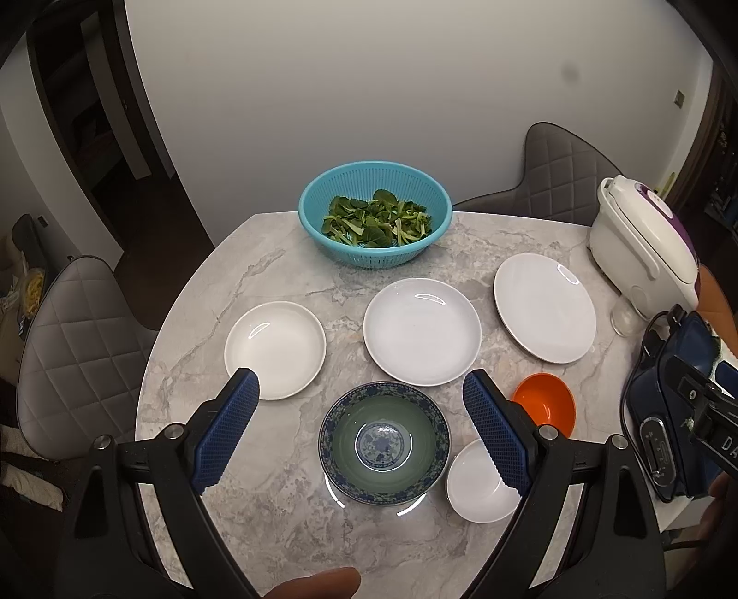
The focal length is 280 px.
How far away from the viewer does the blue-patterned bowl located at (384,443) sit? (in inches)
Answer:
13.1
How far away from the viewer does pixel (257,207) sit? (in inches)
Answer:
41.8
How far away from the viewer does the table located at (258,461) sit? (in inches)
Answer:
12.7
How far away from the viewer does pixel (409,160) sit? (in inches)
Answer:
35.3
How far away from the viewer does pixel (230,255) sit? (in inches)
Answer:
20.5
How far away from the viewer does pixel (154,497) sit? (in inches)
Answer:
10.6
